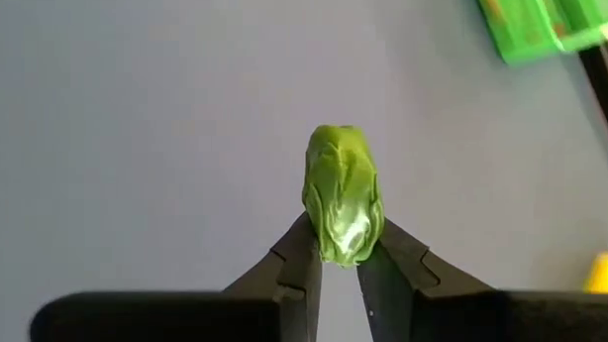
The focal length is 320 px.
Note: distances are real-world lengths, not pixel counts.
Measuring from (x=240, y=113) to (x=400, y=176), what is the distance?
14.3cm

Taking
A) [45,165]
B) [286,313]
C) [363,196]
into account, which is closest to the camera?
[286,313]

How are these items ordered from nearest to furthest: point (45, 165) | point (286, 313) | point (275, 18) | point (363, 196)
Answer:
point (286, 313) < point (363, 196) < point (45, 165) < point (275, 18)

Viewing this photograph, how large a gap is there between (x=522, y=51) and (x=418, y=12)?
102 mm

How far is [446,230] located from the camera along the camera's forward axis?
0.28 metres

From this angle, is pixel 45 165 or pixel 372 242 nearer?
pixel 372 242

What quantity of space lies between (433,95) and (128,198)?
0.870ft

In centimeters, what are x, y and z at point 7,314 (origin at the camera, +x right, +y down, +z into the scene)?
(-18.9, 9.2, 20.6)

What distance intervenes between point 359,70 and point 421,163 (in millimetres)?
96

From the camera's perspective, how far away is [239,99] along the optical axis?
0.829ft

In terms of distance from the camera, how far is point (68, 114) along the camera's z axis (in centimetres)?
22.7

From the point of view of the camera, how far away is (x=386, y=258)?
0.08m

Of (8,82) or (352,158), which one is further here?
(8,82)

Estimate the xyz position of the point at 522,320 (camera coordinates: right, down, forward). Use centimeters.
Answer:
(2.5, 1.7, 3.6)

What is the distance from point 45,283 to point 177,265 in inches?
3.27

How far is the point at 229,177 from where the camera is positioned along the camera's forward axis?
244 mm

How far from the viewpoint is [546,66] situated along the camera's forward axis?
1.061ft

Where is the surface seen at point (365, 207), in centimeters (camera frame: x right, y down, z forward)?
(1.6, 0.9, 8.1)

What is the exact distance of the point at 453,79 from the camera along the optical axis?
298 mm

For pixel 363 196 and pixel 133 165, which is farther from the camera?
pixel 133 165

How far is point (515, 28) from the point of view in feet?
0.95

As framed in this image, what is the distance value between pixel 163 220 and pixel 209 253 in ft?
0.13

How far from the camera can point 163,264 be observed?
0.23 meters
